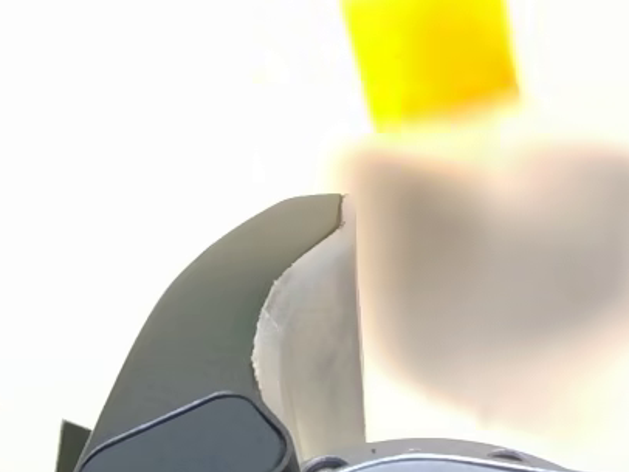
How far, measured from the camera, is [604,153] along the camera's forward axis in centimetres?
19.9

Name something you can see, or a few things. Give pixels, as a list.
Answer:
- yellow cube [431,36]

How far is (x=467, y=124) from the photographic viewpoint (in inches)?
8.03

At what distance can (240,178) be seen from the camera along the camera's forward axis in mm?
228

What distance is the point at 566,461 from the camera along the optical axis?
25.6cm

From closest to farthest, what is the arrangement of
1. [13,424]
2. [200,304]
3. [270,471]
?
[270,471] → [200,304] → [13,424]

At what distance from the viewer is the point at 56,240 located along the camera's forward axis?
255 mm

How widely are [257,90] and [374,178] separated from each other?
51mm

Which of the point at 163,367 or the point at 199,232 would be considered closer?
the point at 163,367

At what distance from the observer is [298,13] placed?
0.653 feet

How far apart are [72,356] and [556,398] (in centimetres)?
21.5

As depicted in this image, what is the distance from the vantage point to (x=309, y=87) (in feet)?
0.685

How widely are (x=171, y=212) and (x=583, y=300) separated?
0.162 metres

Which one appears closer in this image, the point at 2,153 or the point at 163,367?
the point at 163,367

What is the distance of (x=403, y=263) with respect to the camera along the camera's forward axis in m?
0.230

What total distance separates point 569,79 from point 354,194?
82 mm

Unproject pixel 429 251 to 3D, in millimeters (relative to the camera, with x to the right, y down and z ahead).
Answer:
(44, 6, 226)

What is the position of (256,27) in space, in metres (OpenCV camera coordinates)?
(-0.019, -0.069, 0.204)
